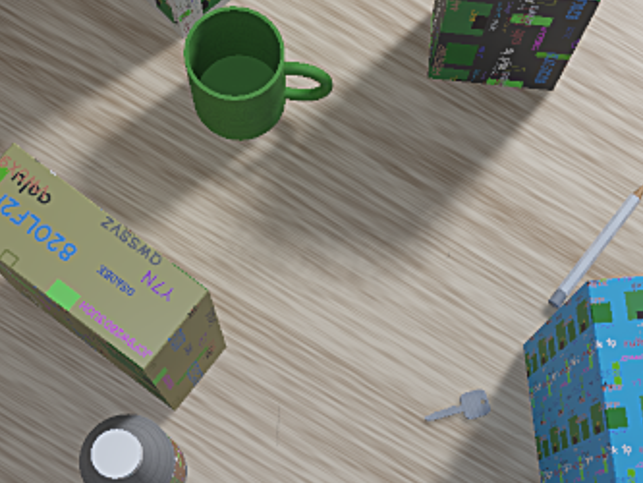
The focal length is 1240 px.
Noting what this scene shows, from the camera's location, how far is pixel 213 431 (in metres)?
0.94

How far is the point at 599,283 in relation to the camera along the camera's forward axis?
0.75 m

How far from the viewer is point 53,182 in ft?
2.55

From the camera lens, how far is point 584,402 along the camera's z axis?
2.548 feet

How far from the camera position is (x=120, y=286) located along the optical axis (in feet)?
2.49
